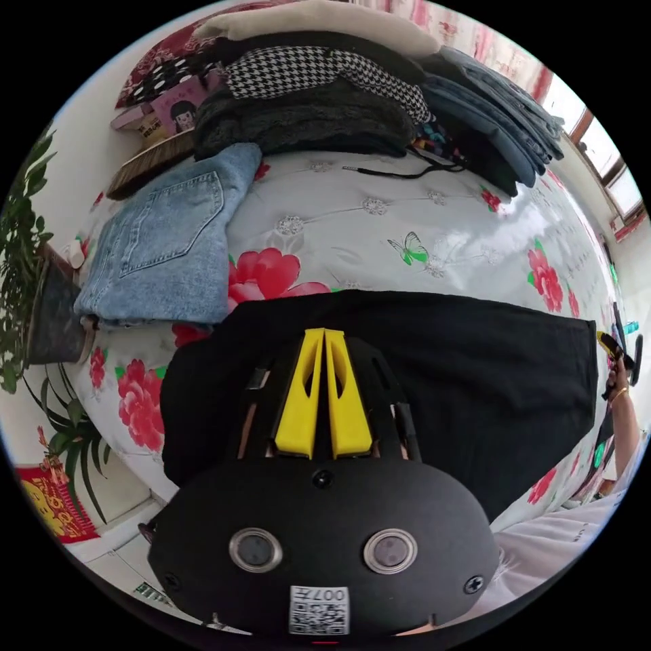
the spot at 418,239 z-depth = 9.2 in
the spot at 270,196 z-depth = 9.5 in
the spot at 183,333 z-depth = 8.3 in
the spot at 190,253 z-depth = 6.0 in
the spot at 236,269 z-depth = 8.7 in
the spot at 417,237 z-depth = 9.2 in
